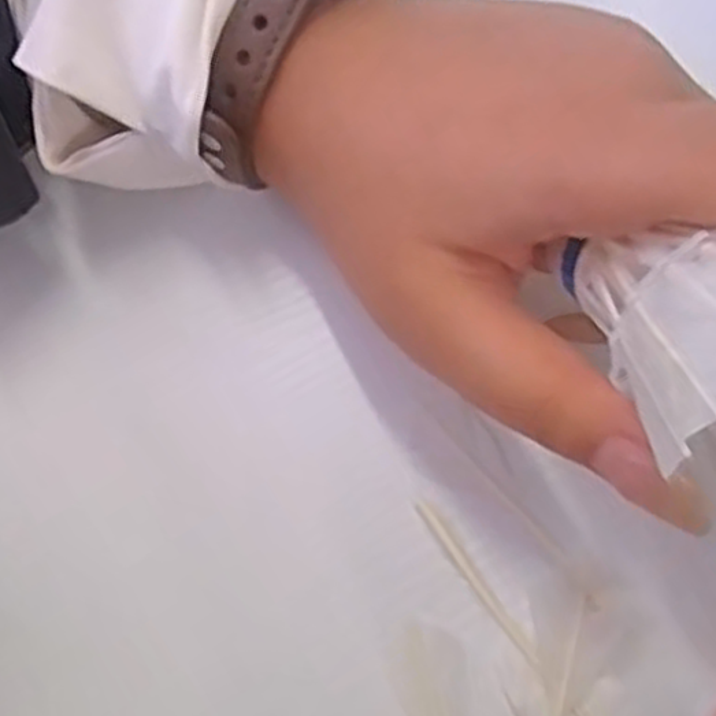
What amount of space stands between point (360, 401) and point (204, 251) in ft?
0.182

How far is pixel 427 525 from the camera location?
0.801 ft

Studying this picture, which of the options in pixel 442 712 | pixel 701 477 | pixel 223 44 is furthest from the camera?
pixel 442 712

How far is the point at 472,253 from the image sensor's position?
198 mm

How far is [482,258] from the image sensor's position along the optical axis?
0.653 feet

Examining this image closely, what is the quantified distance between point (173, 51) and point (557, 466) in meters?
0.130

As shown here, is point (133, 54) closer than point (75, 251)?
Yes

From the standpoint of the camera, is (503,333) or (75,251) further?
(75,251)

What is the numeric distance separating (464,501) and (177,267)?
9.4 cm

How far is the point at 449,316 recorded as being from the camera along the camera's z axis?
0.639 ft

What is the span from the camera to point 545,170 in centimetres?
17.7

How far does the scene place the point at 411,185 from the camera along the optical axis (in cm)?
19.4

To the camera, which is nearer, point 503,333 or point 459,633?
point 503,333

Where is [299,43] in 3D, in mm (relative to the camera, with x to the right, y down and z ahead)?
(-13, -67, 211)

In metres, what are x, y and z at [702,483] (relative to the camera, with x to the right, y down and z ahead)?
(0.066, 0.024, 0.188)

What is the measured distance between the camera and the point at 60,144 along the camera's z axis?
0.233m

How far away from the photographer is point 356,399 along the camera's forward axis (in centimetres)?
25.3

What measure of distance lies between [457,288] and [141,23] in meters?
0.088

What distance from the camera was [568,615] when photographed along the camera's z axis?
0.236 metres

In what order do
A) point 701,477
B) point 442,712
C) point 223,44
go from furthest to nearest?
1. point 442,712
2. point 223,44
3. point 701,477

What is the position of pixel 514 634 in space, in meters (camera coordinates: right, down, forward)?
(0.037, 0.065, 0.236)

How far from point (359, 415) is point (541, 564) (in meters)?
0.057

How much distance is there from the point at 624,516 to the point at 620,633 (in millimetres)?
27
